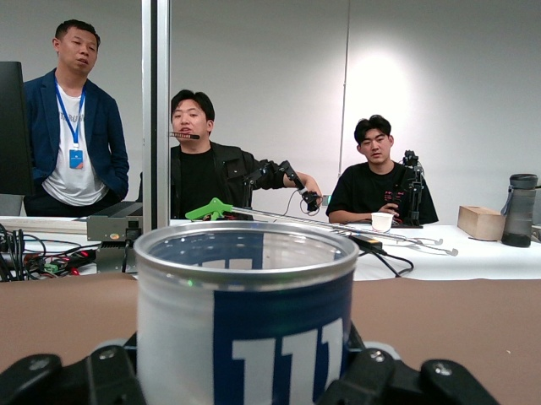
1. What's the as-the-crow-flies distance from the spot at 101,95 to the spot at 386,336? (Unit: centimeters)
approximately 168.4 cm
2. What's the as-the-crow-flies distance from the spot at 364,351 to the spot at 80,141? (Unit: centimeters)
approximately 172.7 cm
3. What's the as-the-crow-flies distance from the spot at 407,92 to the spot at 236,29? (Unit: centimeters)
approximately 202.9 cm
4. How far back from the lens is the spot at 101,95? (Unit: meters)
approximately 1.598 m
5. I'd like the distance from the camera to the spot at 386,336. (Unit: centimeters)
approximately 46.2 cm
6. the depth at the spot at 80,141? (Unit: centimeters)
approximately 152.6 cm
